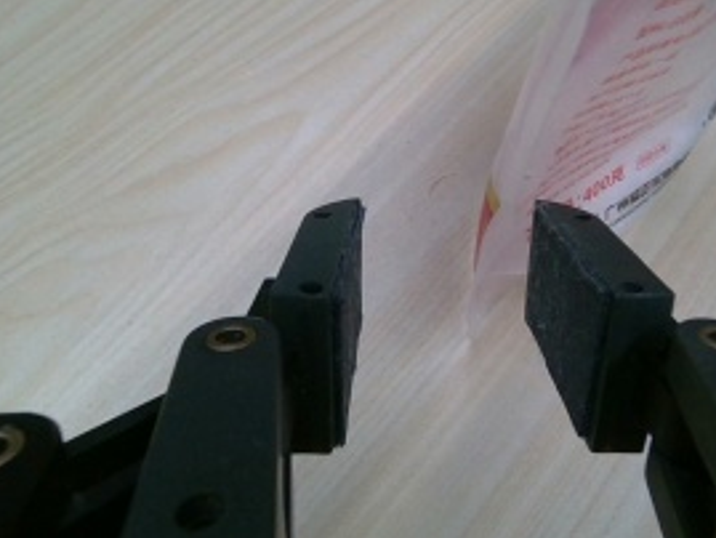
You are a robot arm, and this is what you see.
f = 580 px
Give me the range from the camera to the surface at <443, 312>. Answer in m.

0.177

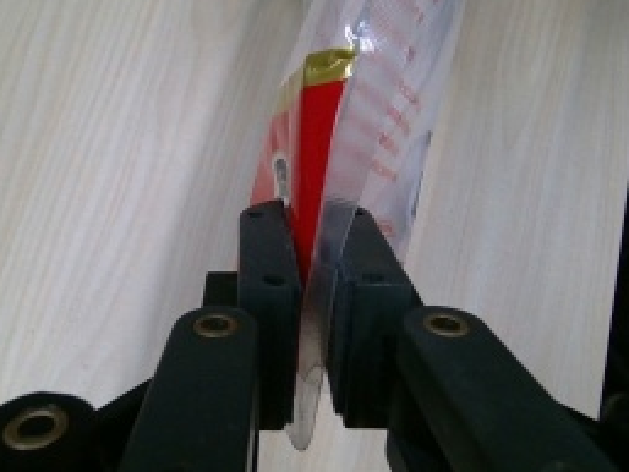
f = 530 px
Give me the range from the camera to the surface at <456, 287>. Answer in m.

0.285

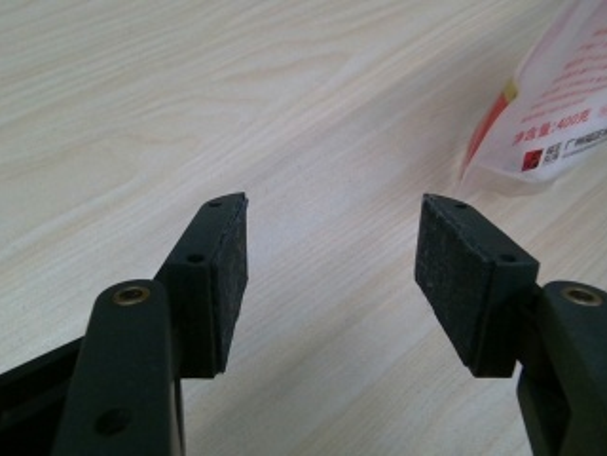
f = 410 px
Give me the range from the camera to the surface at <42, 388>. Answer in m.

0.066

